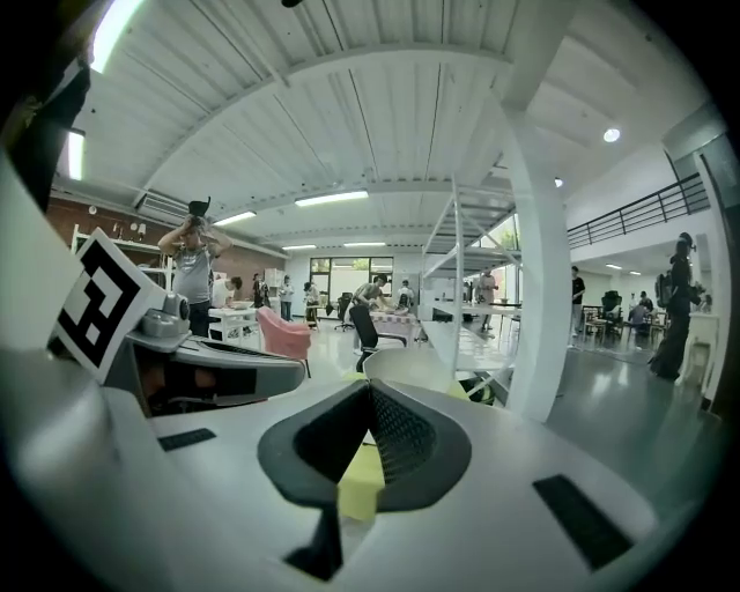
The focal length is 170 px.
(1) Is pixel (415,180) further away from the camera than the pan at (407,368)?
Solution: Yes.
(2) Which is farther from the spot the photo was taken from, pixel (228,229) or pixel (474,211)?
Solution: pixel (228,229)
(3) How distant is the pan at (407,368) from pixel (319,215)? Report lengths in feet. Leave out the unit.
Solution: 13.8
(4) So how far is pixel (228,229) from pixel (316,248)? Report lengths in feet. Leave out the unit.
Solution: 9.4
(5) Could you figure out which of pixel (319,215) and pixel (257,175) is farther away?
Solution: pixel (319,215)
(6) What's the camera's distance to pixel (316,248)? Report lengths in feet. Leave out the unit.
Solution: 17.0
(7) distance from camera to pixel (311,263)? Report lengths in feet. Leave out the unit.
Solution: 17.0
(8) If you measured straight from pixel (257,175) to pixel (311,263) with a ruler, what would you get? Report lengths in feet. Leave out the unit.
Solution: 10.2
